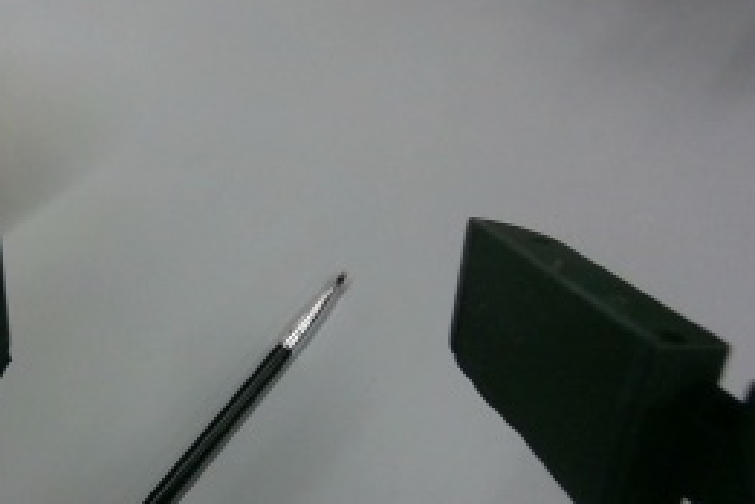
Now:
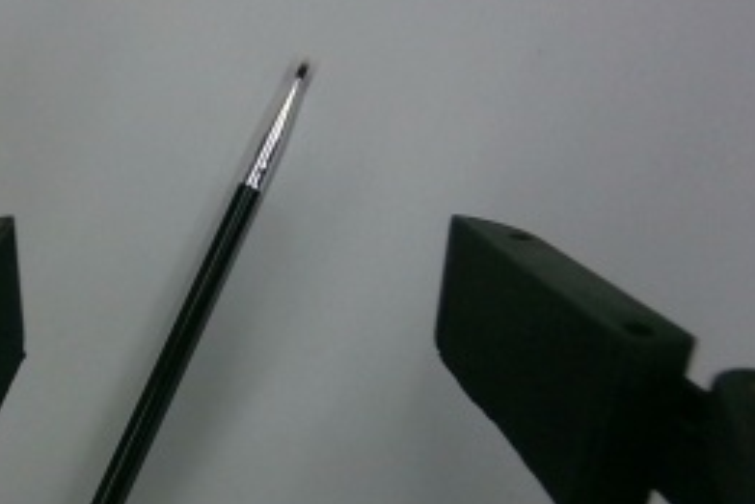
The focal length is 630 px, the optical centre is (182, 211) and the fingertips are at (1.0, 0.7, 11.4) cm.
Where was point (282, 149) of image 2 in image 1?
[317, 326]
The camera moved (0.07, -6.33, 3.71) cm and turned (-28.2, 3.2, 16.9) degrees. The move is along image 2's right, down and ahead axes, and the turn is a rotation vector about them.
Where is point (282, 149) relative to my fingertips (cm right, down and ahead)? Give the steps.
Same point in image 1: (317, 326)
Lens distortion: small
Corrected for the turn = (317, 326) rotated by (28.2, -3.2, -16.9) degrees = (267, -29)
Shift in y = -29 - 149 = -178 px
Pixels from centre = -29 - 211 = -240 px
Depth = (focal length * move down - pixels from centre * move ahead) / shift = (630 * (-6.33) - (-240) * 3.71) / (-178) = (-3987.9 - (-890.4)) / (-178) = -3097.5 / (-178) = 17.4 cm
Right of the camera = (x - centre x) * depth / focal length = (282 - 182) * 17.4 / 630 = 2.8 cm
Down from the camera = (y - centre y) * depth / focal length = (149 - 211) * 17.4 / 630 = -1.7 cm
Offset = (right, down, depth) - fingertips = (2.8, -1.7, 17.4) - (1.0, 0.7, 11.4) = (1.8, -2.4, 6.0) cm
If I closed now, would that point be between the fingertips? no
